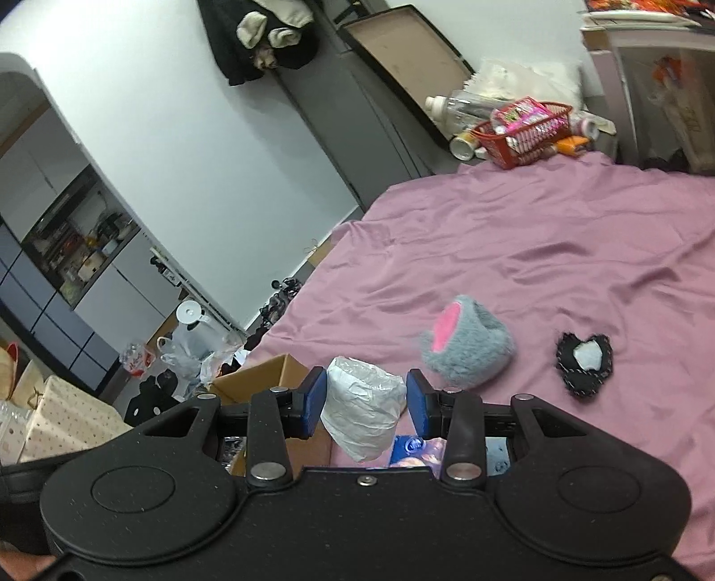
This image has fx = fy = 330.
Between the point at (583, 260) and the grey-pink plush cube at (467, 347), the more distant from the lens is the point at (583, 260).
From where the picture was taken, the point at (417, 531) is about 0.04m away.
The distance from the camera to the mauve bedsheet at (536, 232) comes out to 0.41m.
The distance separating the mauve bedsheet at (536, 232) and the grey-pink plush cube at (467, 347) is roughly 0.23m.
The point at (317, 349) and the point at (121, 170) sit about 1.22m from each other.
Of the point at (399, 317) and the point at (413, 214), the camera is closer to the point at (399, 317).
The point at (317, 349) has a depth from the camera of 0.48m.
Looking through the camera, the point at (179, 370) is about 1.54m away.
